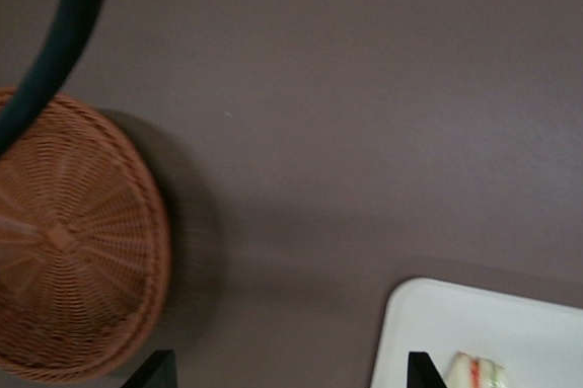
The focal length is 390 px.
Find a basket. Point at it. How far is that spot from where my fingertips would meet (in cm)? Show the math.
Where the fingertips would meet: pixel (294, 356), depth ≈ 16.3 cm
Basket: pixel (83, 240), depth ≈ 41.1 cm
Forward = object depth - fingertip depth = 41.1 - 16.3 = 24.8 cm
Right of the fingertips ≈ -24.1 cm
Down from the fingertips ≈ -4.1 cm
Total distance = √(forward² + right² + down²) = √(24.8² + (-24.1)² + (-4.1)²) = 34.8 cm
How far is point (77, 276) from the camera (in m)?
0.42
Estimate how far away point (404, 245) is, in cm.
37.6
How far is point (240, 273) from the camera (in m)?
0.41
